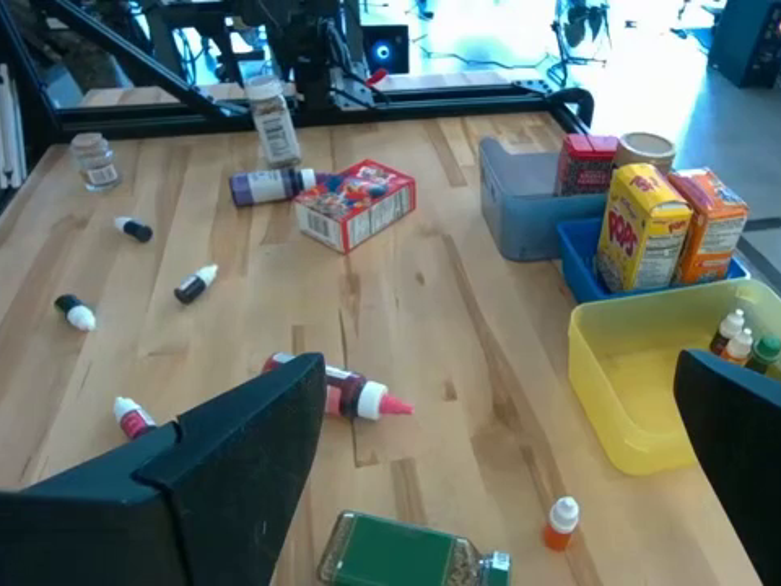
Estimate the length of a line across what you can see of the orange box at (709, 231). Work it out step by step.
Physical span ≈ 9.7 cm
Edge pixels: (706, 170), (713, 281)
Span in pixels = √((713 − 706)² + (281 − 170)²) = 111 px
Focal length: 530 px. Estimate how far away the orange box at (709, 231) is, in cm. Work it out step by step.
Distance = focal length × physical span / span in pixels = 530 × 9.7 / 111 = 46.3 cm
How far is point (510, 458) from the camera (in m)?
0.391
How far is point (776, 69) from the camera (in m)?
3.241
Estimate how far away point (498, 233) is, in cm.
56.1
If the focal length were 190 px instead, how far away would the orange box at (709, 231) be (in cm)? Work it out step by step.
Distance = focal length × physical span / span in pixels = 190 × 9.7 / 111 = 16.6 cm
